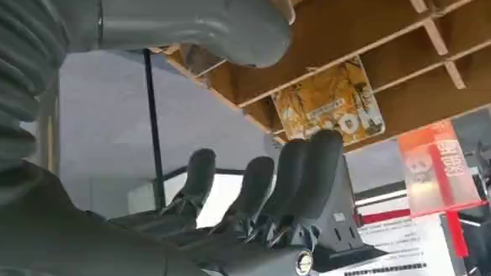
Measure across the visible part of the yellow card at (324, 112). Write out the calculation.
True size ≈ 5.3 cm
Edges: (283, 129), (373, 94)
Apparent size = √((373 - 283)² + (129 - 94)²) = 97 px
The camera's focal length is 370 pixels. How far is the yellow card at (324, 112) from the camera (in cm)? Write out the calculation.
Depth = focal length · true size / apparent size = 370 · 5.3 / 97 = 20.2 cm
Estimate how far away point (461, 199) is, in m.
0.42
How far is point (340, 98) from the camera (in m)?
0.19
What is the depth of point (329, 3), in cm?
16.9
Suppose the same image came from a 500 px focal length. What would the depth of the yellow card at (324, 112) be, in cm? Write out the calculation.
Depth = focal length · true size / apparent size = 500 · 5.3 / 97 = 27.3 cm
